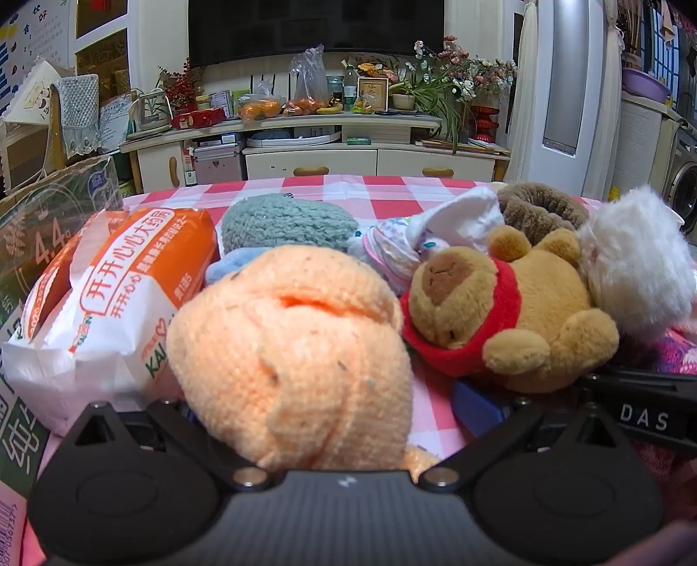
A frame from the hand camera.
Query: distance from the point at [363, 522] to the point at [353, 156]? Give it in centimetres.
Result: 121.9 centimetres
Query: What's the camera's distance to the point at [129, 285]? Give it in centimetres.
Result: 9.6 centimetres
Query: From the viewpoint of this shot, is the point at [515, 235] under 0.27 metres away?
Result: yep
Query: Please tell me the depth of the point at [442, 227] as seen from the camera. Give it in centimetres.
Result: 14.9 centimetres
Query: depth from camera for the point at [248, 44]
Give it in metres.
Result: 0.991 metres
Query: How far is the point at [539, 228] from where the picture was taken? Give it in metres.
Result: 0.138 metres
